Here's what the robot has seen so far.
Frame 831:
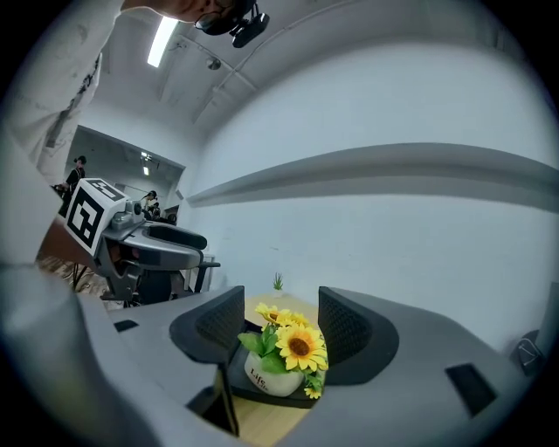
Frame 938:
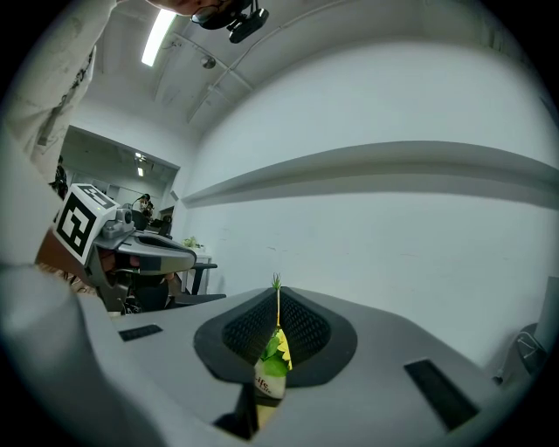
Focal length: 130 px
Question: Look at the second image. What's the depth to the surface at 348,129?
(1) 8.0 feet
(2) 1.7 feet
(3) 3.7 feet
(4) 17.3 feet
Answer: 2

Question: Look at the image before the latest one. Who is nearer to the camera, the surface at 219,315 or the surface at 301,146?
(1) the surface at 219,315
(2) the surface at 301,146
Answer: 1

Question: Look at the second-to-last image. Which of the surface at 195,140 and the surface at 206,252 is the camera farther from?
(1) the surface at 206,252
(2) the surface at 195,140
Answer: 2

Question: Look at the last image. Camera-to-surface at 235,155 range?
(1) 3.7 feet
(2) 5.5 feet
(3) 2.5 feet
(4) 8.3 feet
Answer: 1

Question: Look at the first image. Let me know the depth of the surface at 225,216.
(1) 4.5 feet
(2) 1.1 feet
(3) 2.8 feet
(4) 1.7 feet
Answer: 1

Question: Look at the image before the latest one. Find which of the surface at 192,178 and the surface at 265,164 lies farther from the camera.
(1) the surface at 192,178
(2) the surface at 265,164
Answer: 1

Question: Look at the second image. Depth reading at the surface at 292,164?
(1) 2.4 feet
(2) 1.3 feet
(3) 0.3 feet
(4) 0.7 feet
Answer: 1

